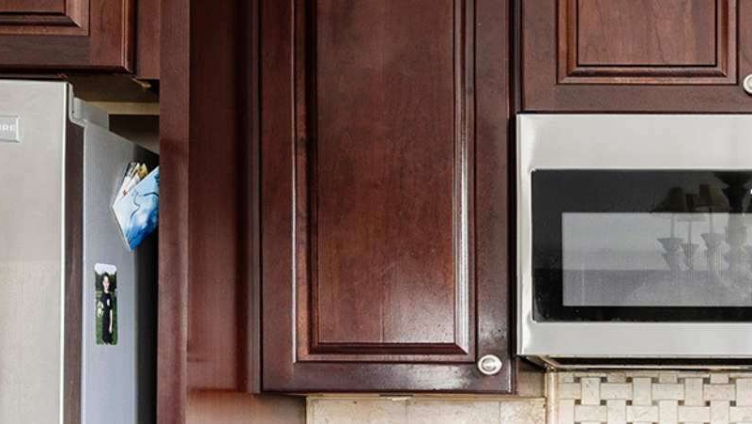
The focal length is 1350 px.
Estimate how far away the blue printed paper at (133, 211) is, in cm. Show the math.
Edges: (135, 163), (132, 249)
Real size ≈ 10.5 cm
Apparent size = √((135 − 132)² + (249 − 163)²) = 86 px
Distance from the camera = focal length × real size / apparent size = 1350 × 10.5 / 86 = 164.8 cm
